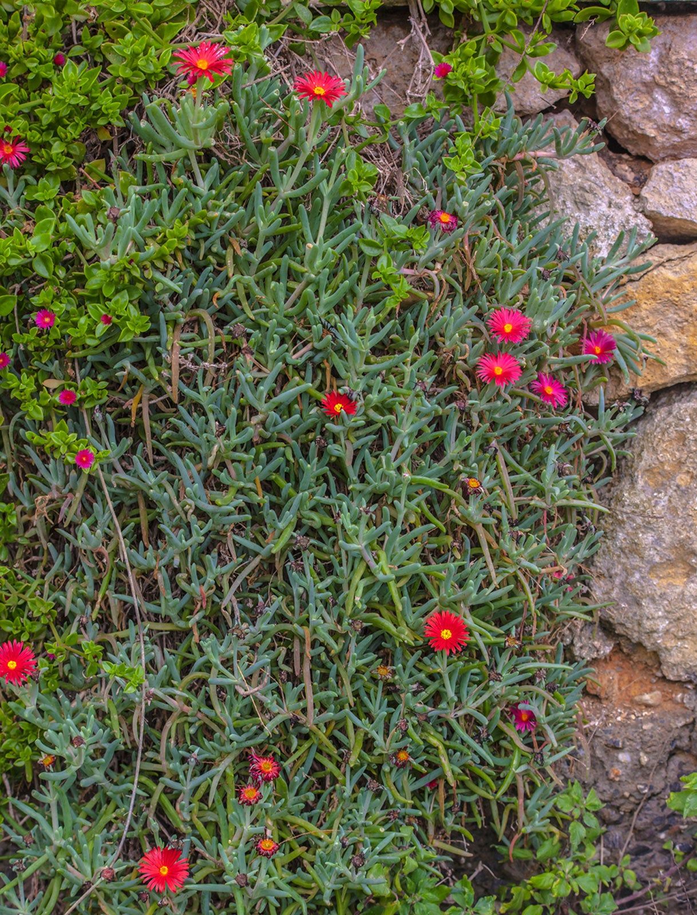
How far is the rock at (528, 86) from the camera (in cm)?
226.2
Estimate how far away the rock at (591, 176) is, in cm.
226.8
